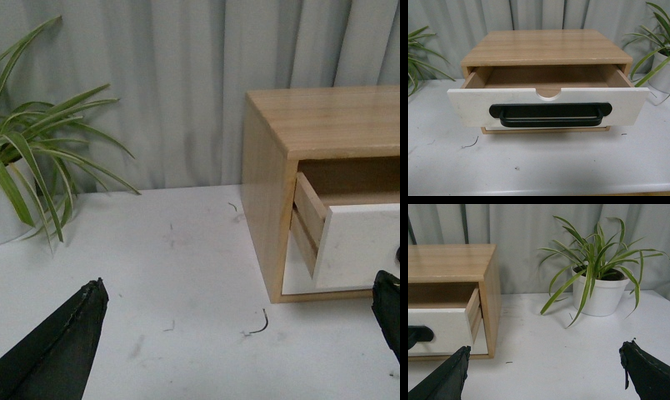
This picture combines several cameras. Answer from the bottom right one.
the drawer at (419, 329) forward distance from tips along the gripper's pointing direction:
13.5 centimeters.
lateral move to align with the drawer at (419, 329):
15.4 centimeters to the left.
